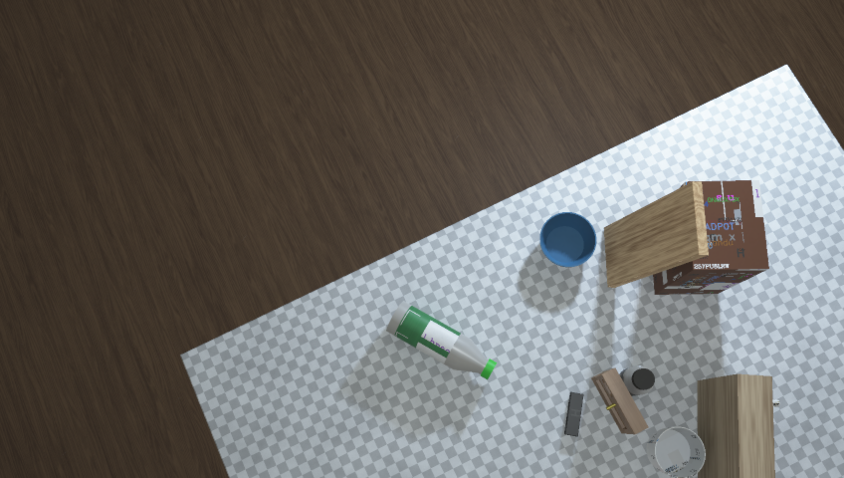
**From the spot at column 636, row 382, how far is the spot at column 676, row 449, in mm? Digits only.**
150

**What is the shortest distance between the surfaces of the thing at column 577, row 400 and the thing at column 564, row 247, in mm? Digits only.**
190

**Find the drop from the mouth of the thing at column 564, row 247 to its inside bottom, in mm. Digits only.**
36

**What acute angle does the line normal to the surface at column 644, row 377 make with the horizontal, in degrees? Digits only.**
90

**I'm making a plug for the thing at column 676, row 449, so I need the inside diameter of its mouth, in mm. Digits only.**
68

